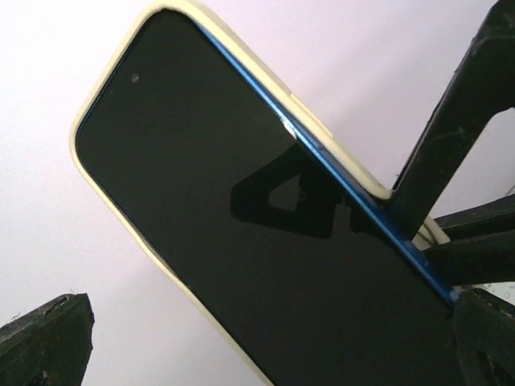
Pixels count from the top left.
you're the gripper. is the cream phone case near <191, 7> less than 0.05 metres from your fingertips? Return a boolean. false
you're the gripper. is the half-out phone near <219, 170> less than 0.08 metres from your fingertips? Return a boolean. true
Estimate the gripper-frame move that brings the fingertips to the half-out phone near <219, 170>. 0.016 metres to the left / 0.024 metres up / 0.033 metres forward
